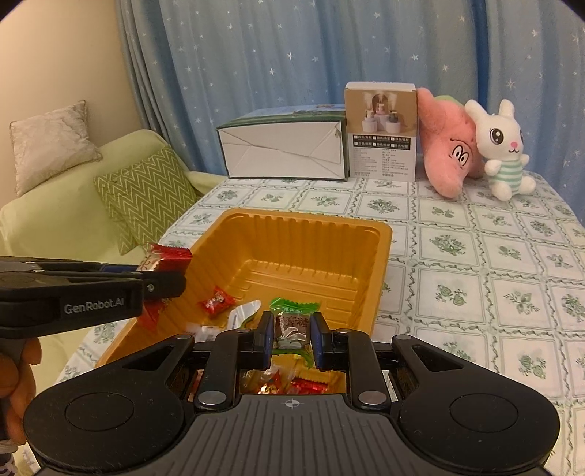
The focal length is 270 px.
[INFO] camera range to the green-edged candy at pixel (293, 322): 137 mm
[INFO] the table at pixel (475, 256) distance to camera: 309 mm
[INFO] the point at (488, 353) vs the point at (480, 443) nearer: the point at (480, 443)
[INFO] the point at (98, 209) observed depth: 1006 mm
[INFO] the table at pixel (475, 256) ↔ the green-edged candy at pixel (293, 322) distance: 303 mm
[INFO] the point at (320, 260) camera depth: 335 mm
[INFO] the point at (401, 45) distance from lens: 540 mm
